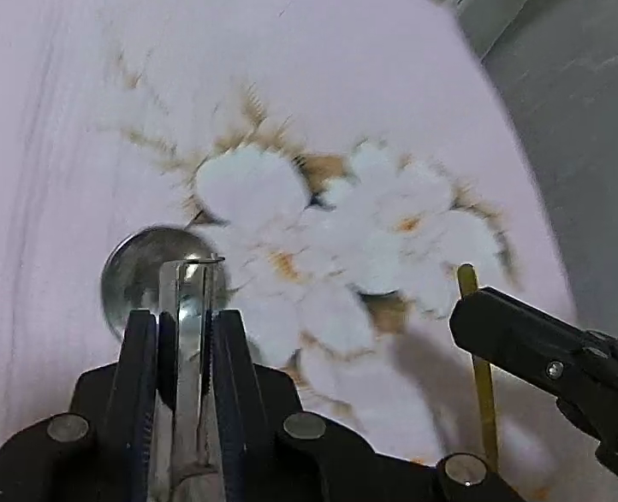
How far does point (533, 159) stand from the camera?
2.336 feet

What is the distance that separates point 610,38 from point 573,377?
629mm

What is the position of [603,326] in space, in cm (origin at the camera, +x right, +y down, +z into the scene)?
(37.5, 10.1, 58.6)

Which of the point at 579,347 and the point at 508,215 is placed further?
the point at 508,215

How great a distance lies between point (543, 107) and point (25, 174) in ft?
2.32

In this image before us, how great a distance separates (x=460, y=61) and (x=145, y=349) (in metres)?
0.32

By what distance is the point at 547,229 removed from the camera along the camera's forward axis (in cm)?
30.4

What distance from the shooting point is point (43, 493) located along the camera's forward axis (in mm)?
61

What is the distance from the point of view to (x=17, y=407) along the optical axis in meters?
0.14

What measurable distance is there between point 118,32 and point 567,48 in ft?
2.12

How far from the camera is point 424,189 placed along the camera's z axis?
0.27 metres

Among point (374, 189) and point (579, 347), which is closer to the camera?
point (579, 347)

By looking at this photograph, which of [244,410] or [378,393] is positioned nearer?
[244,410]

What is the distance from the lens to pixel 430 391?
0.21m

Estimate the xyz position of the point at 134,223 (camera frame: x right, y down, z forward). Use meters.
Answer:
(-0.064, -0.010, 0.188)

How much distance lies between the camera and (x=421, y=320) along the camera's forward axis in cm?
22.7

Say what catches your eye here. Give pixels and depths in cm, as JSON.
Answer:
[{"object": "slim metal peeler", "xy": [186, 350], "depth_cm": 11.8}]

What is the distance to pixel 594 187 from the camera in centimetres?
61.3
